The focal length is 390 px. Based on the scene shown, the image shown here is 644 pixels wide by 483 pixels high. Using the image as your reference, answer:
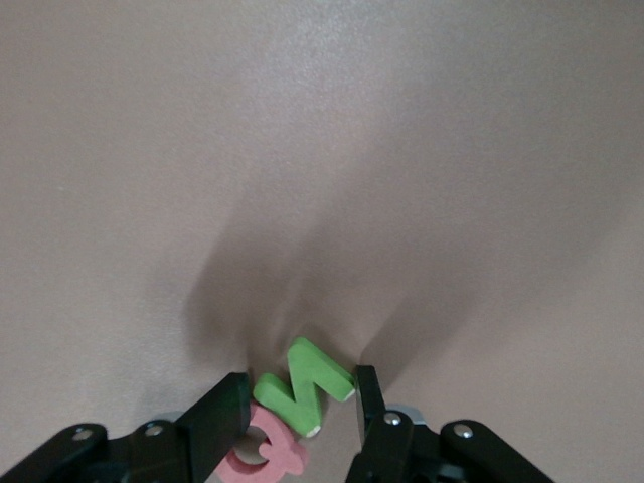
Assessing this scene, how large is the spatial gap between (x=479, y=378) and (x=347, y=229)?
8.4cm

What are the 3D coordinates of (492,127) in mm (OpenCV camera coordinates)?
(64, -44, 147)

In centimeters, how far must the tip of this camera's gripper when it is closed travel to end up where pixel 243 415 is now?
2.6

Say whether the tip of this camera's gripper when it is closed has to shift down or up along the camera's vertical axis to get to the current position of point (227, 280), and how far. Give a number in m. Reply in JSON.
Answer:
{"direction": "up", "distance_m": 0.045}

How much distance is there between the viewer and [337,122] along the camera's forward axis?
147mm

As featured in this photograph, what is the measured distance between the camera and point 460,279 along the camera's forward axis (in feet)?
0.510

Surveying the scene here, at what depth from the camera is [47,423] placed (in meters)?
0.162

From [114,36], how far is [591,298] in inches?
8.30

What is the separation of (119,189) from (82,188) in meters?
0.014

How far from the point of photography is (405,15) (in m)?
0.142

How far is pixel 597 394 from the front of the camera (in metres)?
0.163

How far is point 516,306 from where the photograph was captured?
15.7cm

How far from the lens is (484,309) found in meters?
0.157

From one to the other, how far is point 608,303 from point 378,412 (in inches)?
4.31

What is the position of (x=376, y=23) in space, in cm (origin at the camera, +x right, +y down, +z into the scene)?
(1.9, -8.1, 14.2)

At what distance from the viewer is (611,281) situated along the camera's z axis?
0.512ft

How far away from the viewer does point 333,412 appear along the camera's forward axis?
162 millimetres

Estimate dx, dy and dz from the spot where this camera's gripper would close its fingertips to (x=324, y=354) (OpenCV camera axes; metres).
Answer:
(0.011, -0.016, -0.010)

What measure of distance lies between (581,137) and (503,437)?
0.127m

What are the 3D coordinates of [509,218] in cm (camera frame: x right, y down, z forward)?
(7.3, -1.0, 15.2)

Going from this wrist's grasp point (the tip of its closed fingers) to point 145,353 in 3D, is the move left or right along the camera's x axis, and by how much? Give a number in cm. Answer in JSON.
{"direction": "left", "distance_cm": 6.2}

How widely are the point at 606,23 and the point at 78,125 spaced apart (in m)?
0.200
